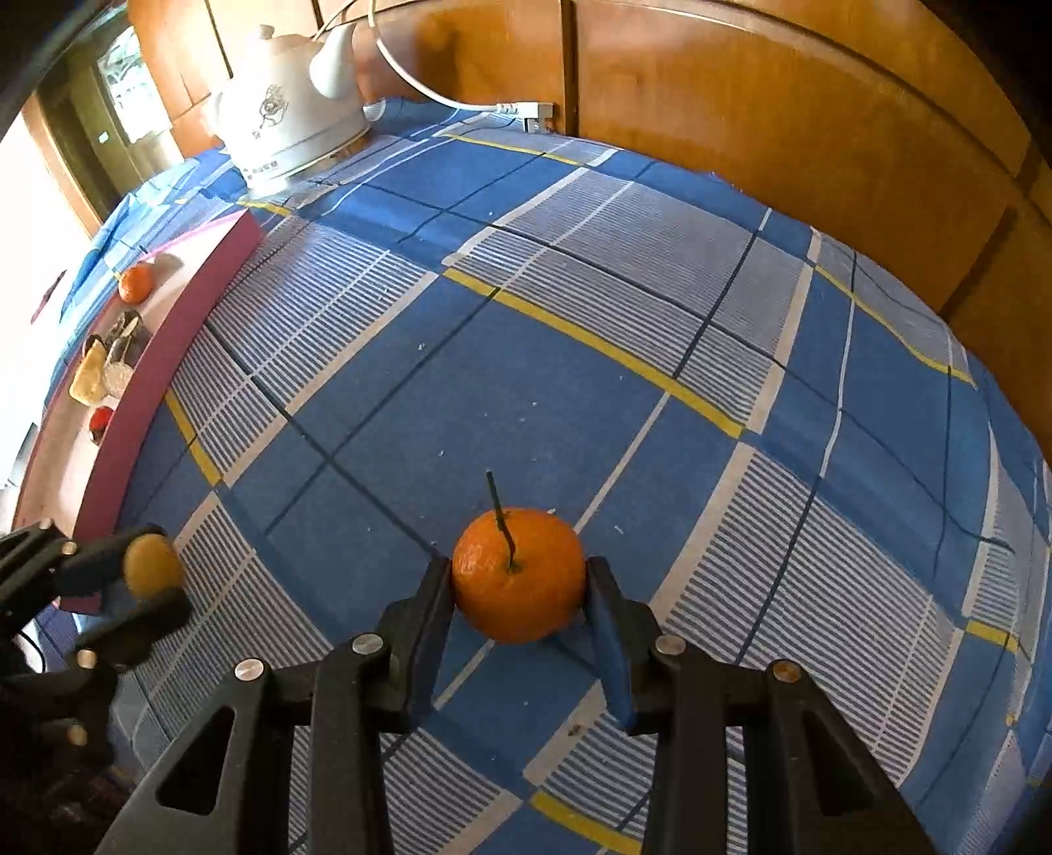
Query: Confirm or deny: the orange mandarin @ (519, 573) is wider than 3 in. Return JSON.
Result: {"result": false}
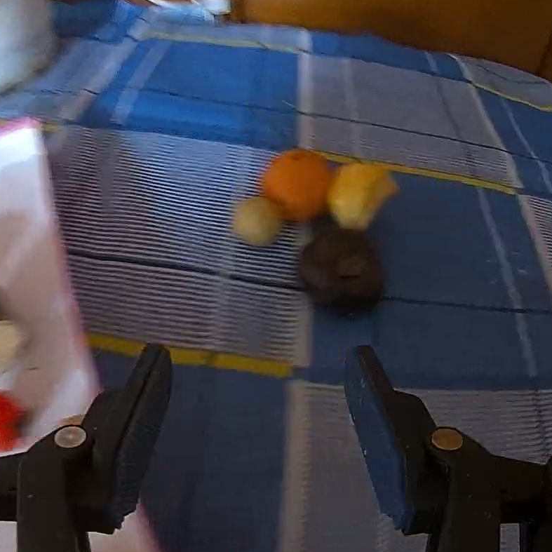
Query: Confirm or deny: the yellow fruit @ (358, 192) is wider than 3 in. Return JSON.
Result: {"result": false}
